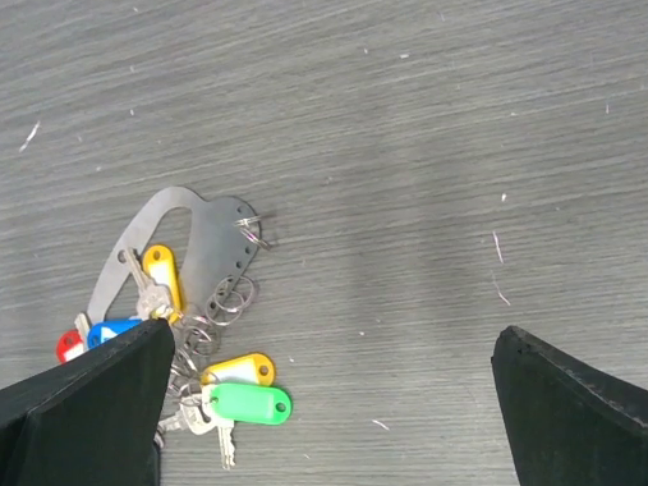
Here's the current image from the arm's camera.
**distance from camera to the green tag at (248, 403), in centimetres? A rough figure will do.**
It's roughly 32 cm from the lens.

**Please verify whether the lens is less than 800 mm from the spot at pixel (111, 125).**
yep

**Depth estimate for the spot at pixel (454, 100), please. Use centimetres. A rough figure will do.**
29 cm or so.

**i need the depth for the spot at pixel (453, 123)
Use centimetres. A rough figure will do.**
Maybe 29 cm.

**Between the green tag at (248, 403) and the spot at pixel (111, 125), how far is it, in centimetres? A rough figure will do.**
approx 19 cm

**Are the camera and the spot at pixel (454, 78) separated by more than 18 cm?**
yep

